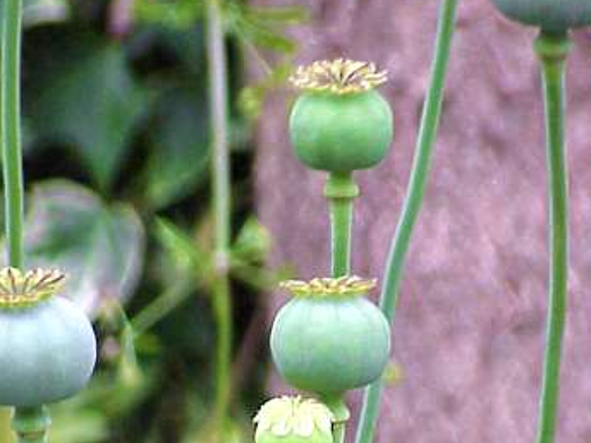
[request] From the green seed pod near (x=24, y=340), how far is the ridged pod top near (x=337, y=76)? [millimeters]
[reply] about 144 millimeters
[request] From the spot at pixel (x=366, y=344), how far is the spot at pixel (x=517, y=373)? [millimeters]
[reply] about 509 millimeters
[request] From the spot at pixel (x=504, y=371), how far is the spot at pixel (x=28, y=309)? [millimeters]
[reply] about 558 millimeters
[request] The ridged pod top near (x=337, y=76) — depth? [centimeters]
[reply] about 72.0 centimeters
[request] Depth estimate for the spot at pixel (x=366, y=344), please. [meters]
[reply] about 0.672 meters
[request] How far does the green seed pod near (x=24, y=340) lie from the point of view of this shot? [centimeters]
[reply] about 63.9 centimeters
